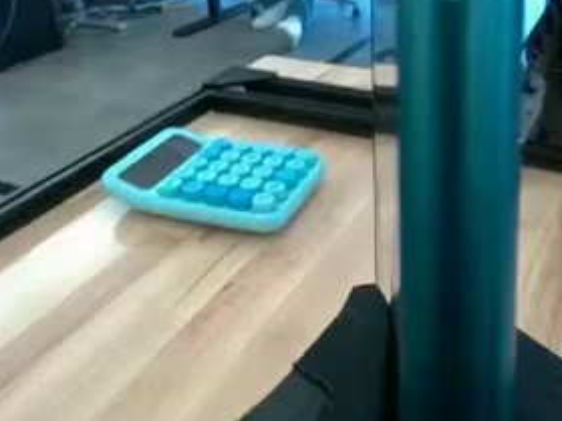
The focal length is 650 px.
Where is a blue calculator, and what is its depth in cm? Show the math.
Pixel: (220, 182)
Endpoints: (115, 163), (308, 195)
Size in pixels = √((308 - 115)² + (195 - 163)²) = 196 px
Actual size ≈ 16.7 cm
Depth = focal length · actual size / size in pixels = 650 · 16.7 / 196 = 55.4 cm
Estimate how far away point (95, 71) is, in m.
3.50
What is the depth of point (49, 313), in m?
0.42
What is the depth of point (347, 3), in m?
3.90
